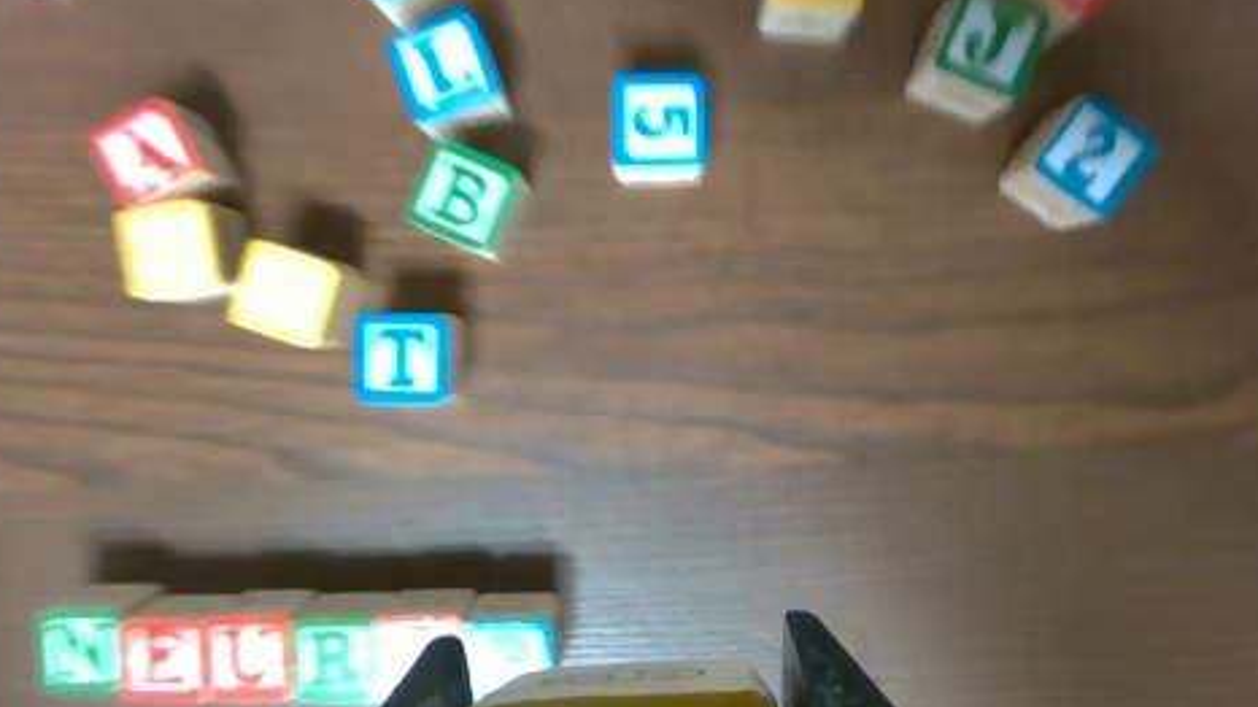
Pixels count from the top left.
When swapping the blue-bordered cube at 657,98 and the blue-rimmed cube at 1083,157, which object travels toward the right of the frame: the blue-bordered cube at 657,98 or the blue-rimmed cube at 1083,157?
The blue-bordered cube
Suppose the planner mirrors the frame horizontally. Which side, right or left, holds the blue-rimmed cube at 1083,157?
Left
